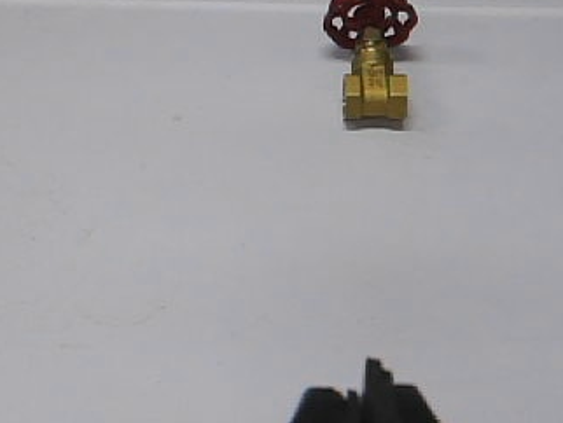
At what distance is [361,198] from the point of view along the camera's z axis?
0.43m

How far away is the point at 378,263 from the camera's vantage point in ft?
1.32

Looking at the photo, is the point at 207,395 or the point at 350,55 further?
the point at 350,55

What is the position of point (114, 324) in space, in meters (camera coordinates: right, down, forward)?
(-0.073, 0.050, 0.383)

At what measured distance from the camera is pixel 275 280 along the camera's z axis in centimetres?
39.7

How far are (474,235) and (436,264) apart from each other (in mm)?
28

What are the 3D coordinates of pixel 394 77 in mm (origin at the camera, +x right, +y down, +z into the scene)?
(60, -71, 455)

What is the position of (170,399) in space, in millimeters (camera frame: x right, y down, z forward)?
(-46, 78, 357)

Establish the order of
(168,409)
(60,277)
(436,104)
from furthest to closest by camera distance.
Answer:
1. (436,104)
2. (60,277)
3. (168,409)

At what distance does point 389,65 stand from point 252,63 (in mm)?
84

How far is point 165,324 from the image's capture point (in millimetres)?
382

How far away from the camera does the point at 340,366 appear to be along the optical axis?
366 millimetres

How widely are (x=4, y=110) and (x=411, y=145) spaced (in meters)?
0.22

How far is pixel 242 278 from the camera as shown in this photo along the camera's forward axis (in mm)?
398

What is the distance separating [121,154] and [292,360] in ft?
0.50

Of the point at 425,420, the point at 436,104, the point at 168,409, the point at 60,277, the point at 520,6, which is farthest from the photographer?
the point at 520,6

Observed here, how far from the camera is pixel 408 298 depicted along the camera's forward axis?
38.8 centimetres

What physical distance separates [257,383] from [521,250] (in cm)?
14.4

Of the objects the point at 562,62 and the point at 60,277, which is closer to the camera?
the point at 60,277

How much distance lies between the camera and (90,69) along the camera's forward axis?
0.50 metres

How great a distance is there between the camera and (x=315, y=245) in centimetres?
41.1

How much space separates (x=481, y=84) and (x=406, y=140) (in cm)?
6.5

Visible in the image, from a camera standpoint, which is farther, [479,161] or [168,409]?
[479,161]
